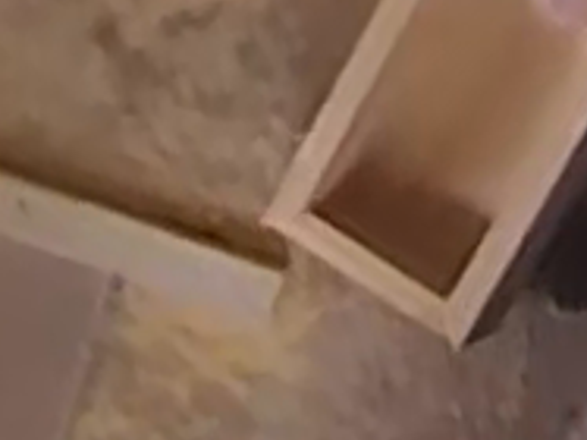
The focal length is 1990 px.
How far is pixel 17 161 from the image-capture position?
69.5cm

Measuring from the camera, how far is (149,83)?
0.689 metres

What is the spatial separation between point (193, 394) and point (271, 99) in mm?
107

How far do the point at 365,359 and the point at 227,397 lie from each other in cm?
5.1

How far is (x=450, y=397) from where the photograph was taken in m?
0.683

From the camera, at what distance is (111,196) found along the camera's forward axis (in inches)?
27.26

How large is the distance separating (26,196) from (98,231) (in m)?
0.028

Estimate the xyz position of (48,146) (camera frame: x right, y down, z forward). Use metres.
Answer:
(-0.085, -0.026, 0.694)

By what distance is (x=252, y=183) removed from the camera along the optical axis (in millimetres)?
684

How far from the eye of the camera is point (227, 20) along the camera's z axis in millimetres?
684

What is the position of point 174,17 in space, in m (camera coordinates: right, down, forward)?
(-0.041, -0.070, 0.686)

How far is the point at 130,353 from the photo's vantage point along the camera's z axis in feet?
2.303

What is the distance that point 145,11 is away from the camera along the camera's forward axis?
68.8cm

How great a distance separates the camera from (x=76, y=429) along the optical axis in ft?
2.331

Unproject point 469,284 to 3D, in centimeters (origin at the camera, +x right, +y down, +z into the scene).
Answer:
(5.5, 2.0, 61.9)
